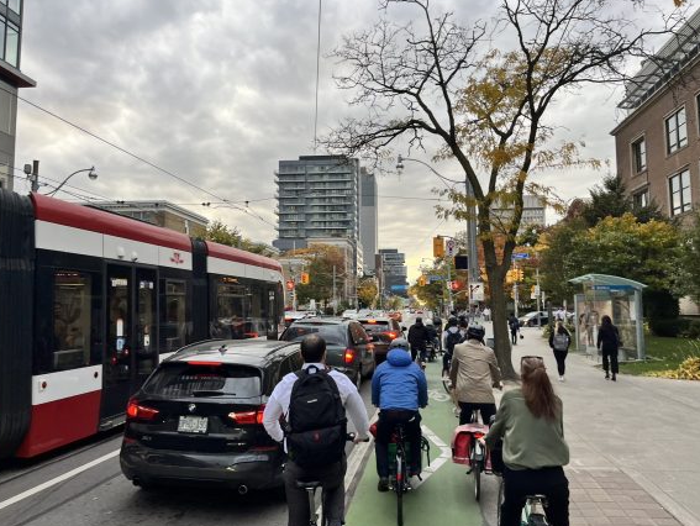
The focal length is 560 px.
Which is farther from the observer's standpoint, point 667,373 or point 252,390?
point 667,373

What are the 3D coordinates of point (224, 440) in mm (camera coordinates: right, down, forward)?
(-1115, 1569, 4943)

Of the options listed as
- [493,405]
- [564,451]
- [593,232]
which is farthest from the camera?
[593,232]

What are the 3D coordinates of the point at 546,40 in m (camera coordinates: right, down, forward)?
(4.88, -5.54, 13.93)

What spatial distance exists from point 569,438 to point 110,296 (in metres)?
7.01

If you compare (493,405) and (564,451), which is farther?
(493,405)

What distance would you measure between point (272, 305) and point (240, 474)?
38.3 ft

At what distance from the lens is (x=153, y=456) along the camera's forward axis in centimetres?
505

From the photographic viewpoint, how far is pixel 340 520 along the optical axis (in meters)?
3.61

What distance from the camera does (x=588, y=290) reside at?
19.7 meters

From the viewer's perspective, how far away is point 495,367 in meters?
6.48

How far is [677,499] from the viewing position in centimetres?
547

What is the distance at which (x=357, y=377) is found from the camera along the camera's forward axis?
11.8 m

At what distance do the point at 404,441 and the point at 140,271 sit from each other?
5.66m

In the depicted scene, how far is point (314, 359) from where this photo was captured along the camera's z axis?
12.1 ft

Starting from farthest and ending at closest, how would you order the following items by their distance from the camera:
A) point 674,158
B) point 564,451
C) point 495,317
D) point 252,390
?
point 674,158 > point 495,317 > point 252,390 > point 564,451

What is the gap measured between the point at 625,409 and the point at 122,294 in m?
9.15

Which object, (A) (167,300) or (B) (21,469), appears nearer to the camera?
(B) (21,469)

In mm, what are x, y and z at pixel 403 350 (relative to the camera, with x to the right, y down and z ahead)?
(549, 900, 5774)

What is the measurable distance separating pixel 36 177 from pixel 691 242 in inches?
936

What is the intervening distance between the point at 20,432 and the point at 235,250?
787 cm

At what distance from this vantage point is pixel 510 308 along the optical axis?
69335mm

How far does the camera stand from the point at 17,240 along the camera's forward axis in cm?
664
